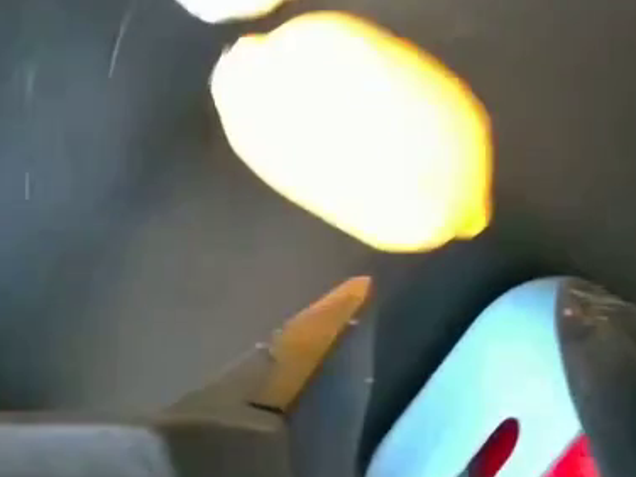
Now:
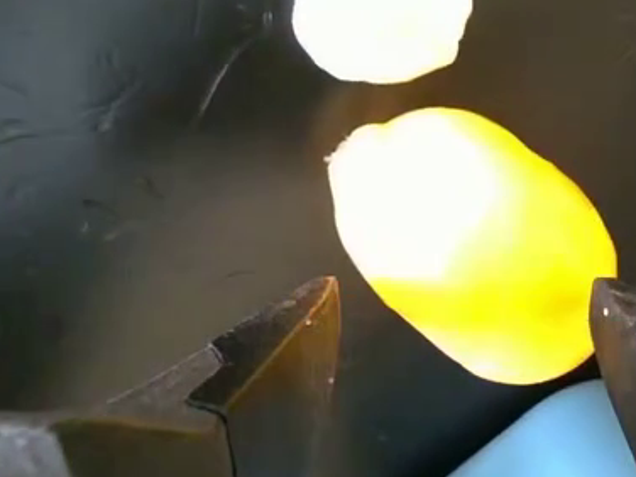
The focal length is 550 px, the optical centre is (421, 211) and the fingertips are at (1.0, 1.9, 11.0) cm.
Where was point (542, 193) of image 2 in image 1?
[403, 71]
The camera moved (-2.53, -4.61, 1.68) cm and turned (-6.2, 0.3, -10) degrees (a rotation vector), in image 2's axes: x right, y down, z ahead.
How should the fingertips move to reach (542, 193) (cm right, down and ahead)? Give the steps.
In image 1: (403, 71)
Lens distortion: small
Corrected for the turn = (403, 71) rotated by (6.2, -0.3, 10) degrees = (430, 5)
Parallax in y = 5 - 193 = -188 px
Pixels from centre = 5 - 211 = -206 px
Depth = (focal length × move down - pixels from centre × move ahead) / parallax = (550 × (-4.61) - (-206) × 1.68) / (-188) = (-2535.5 - (-346.08)) / (-188) = -2189.42 / (-188) = 11.6 cm
Right of the camera = (x - centre x) × depth / focal length = (542 - 421) × 11.6 / 550 = 2.6 cm
Down from the camera = (y - centre y) × depth / focal length = (193 - 211) × 11.6 / 550 = -0.4 cm
Offset = (right, down, depth) - fingertips = (2.6, -0.4, 11.6) - (1.0, 1.9, 11.0) = (1.6, -2.3, 0.6) cm
If I closed now, would that point be between the fingertips? no
